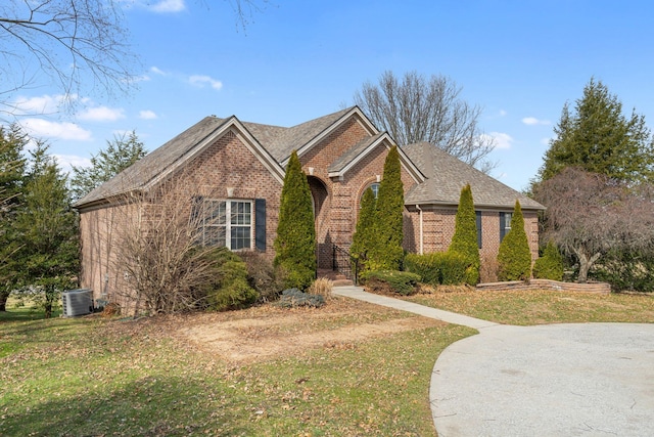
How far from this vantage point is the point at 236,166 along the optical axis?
15.8 meters

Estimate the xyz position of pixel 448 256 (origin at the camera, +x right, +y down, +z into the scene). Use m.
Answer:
(4.62, 1.44, 17.56)

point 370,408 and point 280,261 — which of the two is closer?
point 370,408

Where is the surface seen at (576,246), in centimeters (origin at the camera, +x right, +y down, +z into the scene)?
(1100, 121, 2028)

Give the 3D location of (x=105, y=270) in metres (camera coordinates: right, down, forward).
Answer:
(-7.87, 1.85, 16.39)

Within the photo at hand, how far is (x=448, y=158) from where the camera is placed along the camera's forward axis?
959 inches

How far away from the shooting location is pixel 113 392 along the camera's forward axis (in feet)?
20.4

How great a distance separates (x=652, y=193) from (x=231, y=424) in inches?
819

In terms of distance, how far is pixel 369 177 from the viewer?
20.1 metres

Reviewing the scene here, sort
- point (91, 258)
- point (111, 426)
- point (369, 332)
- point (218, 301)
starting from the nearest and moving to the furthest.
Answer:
point (111, 426)
point (369, 332)
point (218, 301)
point (91, 258)

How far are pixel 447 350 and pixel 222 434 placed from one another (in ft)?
16.4

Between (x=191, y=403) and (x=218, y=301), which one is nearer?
(x=191, y=403)

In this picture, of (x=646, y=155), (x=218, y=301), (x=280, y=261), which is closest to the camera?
(x=218, y=301)

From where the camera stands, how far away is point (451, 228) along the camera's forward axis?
66.8 feet

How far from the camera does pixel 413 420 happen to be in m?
5.21

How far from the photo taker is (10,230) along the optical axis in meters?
16.1

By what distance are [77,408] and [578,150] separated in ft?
109

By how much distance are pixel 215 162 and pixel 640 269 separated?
1881cm

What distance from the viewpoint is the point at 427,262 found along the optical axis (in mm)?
17016

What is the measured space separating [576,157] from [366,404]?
101 ft

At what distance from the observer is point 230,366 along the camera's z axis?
7.34 m

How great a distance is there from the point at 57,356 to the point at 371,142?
48.2 feet

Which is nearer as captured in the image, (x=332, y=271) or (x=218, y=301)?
(x=218, y=301)
